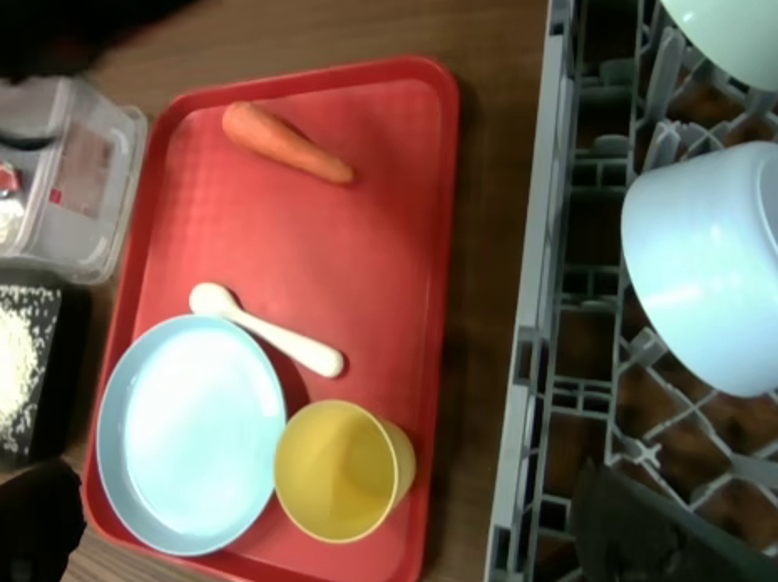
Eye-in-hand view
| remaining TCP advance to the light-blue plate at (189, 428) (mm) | 287 |
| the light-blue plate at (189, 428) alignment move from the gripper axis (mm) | 113 to the left, 221 down |
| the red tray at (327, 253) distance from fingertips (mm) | 344 |
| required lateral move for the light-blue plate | left |
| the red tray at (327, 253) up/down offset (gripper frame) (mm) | 83 down |
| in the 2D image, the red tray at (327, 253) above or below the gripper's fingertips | above |
